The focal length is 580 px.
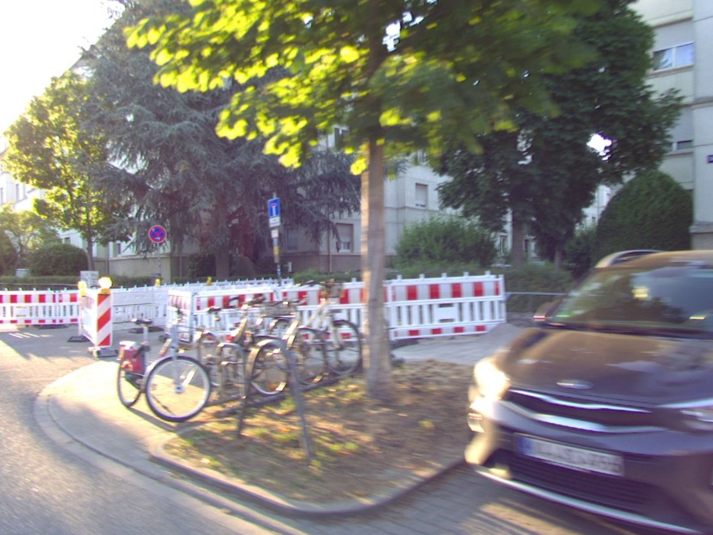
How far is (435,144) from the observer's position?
5.27 metres

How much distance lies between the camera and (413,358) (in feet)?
27.4

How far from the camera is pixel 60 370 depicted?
959cm

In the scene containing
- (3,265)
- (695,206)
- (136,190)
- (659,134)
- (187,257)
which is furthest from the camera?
(3,265)

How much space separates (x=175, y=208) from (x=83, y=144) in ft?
14.8

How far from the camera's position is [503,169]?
11739 millimetres

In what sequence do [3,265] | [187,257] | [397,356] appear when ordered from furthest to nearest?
[3,265] > [187,257] > [397,356]

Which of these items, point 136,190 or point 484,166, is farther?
point 136,190

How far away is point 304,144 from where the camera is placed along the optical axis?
236 inches

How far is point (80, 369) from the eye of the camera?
32.0 ft

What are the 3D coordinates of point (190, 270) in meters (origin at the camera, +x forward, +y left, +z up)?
(29.83, 8.47, -0.12)

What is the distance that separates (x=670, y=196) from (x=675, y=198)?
0.47 feet

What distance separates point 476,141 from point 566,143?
5.89m

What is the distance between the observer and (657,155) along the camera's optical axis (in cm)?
1226

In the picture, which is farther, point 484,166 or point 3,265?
point 3,265

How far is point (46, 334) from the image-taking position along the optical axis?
15245 mm

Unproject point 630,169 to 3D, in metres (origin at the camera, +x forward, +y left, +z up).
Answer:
(12.33, -5.87, 2.04)

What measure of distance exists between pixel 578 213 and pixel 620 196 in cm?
654

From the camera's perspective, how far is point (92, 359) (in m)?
10.9

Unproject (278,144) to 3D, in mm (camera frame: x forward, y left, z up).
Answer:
(5810, 769, 1194)

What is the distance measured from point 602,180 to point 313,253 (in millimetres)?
22296

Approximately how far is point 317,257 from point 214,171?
41.7 feet

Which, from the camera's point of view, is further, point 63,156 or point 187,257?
point 187,257
